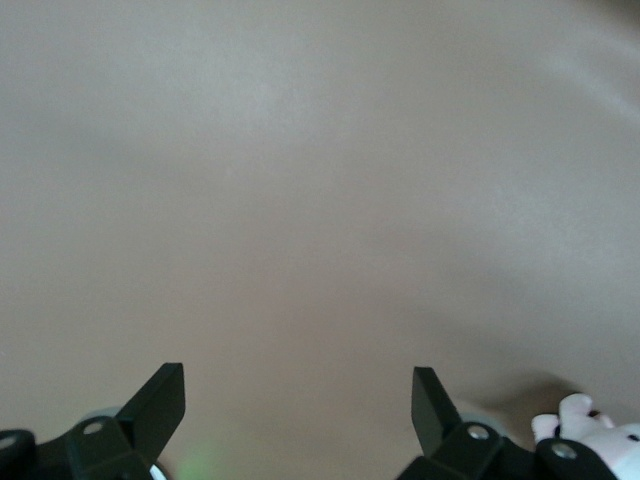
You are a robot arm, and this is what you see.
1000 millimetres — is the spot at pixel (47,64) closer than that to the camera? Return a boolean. True
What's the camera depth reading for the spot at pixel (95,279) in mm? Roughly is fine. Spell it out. Five hundred ninety-nine millimetres
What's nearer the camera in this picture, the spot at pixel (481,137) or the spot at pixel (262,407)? The spot at pixel (481,137)
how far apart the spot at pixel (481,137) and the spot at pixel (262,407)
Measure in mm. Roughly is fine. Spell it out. Five hundred sixteen millimetres
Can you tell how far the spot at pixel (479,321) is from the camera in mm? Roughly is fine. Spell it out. Five hundred fifty-seven millimetres
